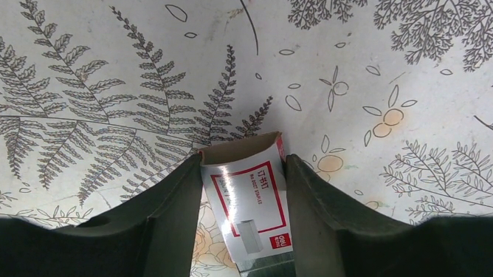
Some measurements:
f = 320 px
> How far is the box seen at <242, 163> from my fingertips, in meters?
0.015 m
